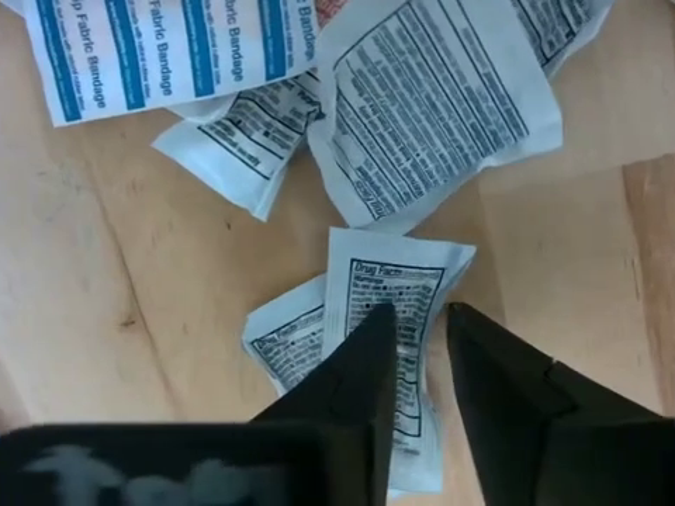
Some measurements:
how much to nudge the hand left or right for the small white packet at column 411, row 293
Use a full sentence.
Relative to the jaws, the side-to-side position of the small white packet at column 411, row 293 is 0.6 centimeters to the left.
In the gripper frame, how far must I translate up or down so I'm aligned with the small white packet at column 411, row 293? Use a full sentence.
The up/down offset of the small white packet at column 411, row 293 from the tool axis, in the tool frame, is 1.0 centimeters up.
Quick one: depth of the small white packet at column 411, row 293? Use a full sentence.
Along the camera's viewing axis, the small white packet at column 411, row 293 is 10.4 centimeters out.
